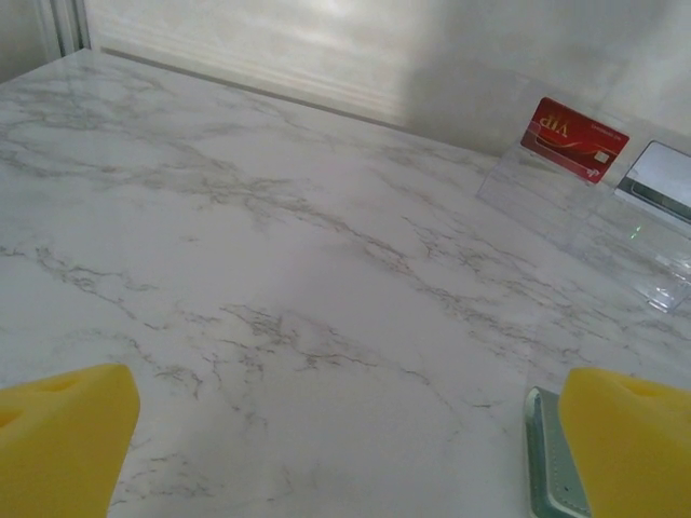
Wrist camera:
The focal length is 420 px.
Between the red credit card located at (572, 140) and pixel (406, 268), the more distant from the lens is the red credit card located at (572, 140).
